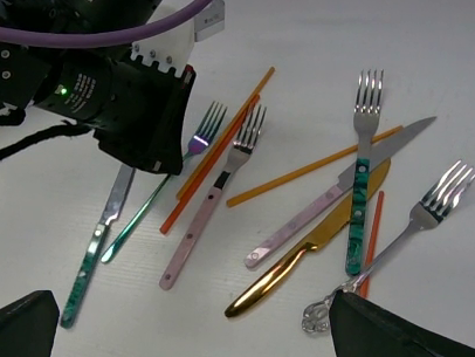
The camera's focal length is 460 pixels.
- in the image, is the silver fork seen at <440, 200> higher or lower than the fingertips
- higher
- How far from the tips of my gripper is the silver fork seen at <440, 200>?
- 34.4 centimeters
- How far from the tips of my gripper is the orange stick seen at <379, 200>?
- 32.7 centimeters
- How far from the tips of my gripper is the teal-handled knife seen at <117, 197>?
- 36.7 centimeters
